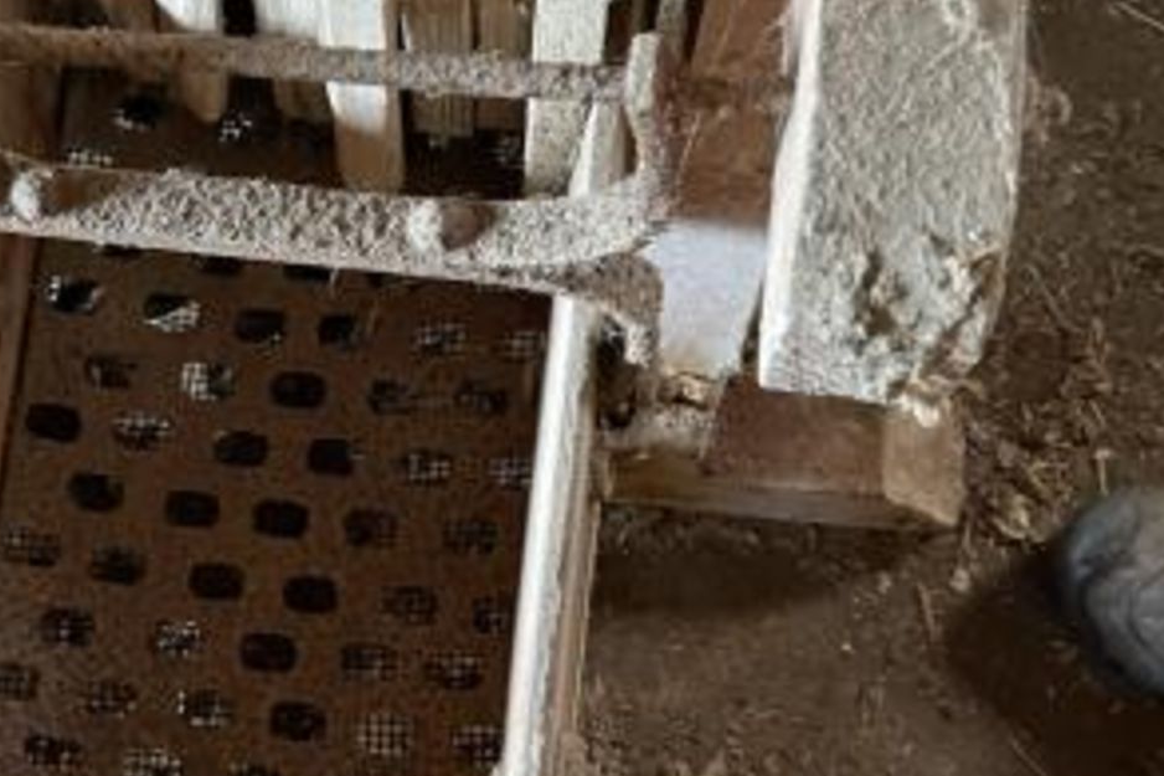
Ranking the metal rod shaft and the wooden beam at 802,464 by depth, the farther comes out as the wooden beam.
